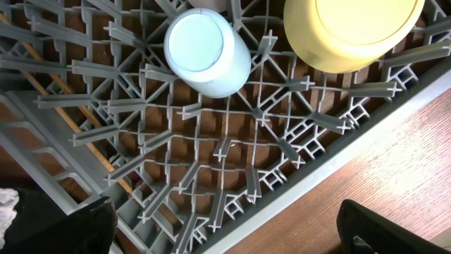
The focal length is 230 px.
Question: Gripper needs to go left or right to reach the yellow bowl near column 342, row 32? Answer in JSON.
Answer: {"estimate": "right"}

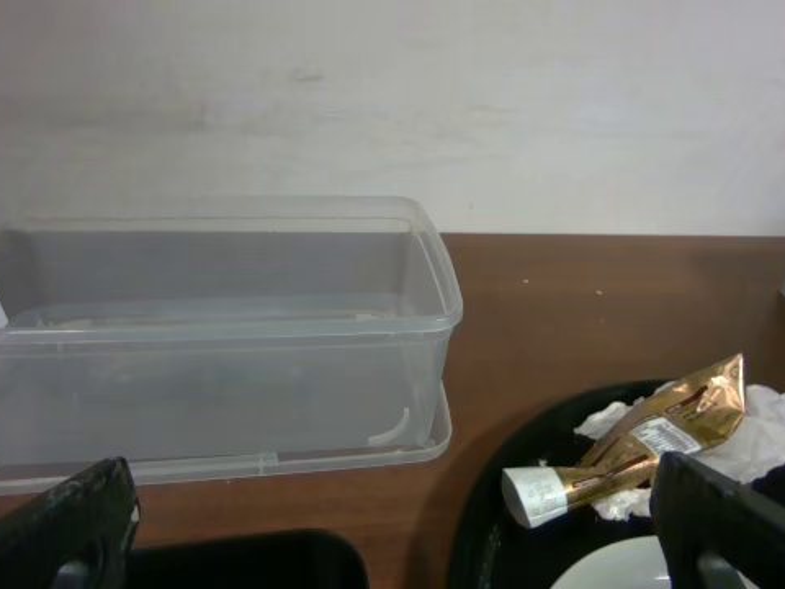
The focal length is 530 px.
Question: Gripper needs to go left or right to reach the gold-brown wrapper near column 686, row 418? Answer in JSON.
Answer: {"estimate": "right"}

